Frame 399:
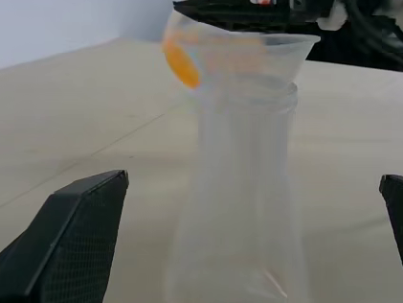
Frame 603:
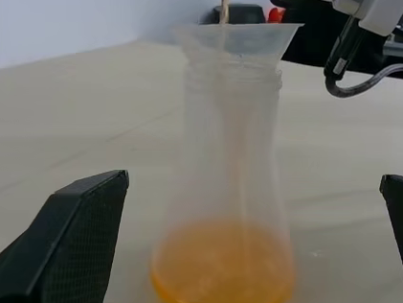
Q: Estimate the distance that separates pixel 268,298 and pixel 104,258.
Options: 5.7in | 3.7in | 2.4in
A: 5.7in
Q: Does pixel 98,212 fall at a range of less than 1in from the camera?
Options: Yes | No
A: No
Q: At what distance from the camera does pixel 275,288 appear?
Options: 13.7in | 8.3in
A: 8.3in
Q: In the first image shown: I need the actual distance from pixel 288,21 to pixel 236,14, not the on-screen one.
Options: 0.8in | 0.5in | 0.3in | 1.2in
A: 1.2in
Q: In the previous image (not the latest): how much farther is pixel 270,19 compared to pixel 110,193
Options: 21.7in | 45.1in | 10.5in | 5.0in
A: 5.0in
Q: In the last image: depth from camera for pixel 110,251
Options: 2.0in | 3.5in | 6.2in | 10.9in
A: 3.5in
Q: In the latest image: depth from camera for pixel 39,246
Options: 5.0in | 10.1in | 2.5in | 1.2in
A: 2.5in
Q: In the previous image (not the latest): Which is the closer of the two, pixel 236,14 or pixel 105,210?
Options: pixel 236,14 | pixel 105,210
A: pixel 105,210
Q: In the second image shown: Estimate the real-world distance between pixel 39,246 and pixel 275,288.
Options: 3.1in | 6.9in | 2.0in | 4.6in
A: 6.9in
